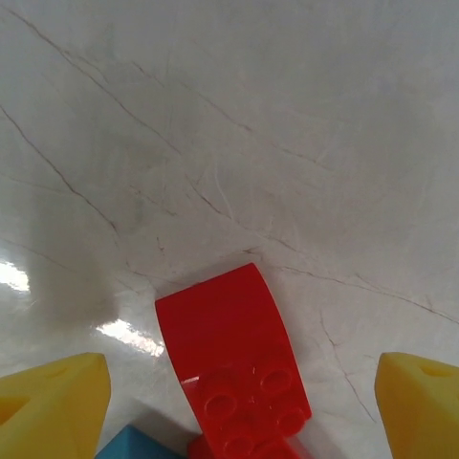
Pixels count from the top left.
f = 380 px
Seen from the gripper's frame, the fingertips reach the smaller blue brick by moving 3 cm to the left, 4 cm down and 1 cm forward.
